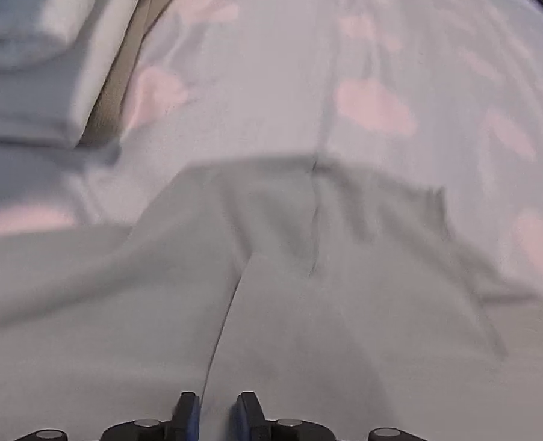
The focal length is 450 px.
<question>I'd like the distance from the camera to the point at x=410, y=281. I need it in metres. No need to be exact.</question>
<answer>Roughly 0.24 metres.</answer>
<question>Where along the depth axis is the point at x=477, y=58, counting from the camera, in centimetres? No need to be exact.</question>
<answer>Roughly 55 centimetres.</answer>
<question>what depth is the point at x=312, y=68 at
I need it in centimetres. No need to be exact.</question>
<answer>Roughly 37 centimetres.</answer>
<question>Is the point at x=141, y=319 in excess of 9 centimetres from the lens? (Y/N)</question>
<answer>Y.</answer>
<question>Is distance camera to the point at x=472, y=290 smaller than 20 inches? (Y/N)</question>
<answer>Y.</answer>
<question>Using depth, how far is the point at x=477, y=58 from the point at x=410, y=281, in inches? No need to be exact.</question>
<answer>Roughly 18 inches.</answer>
